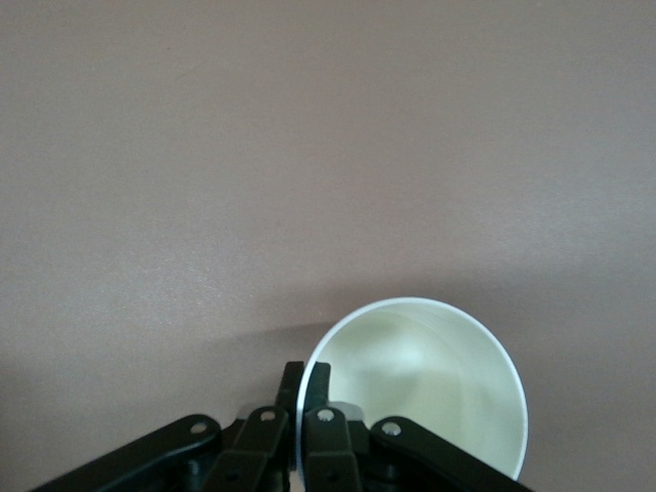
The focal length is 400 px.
Depth reading at the spot at (3, 142)?
Answer:
23.0 cm
From the spot at (90, 332), how far is the spot at (211, 382)?
Answer:
7.4 cm
the depth at the spot at (385, 460)?
Answer:
10.5 cm
What is the Euclidean distance between the spot at (214, 137) and the spot at (300, 213)?
Answer:
6.9 cm
Judging from the image, how far is the spot at (3, 142) from the spot at (385, 460)?
Answer:
26.8 cm
Is the spot at (211, 382) more than 40 cm from where the picture was taken?
Answer:
No
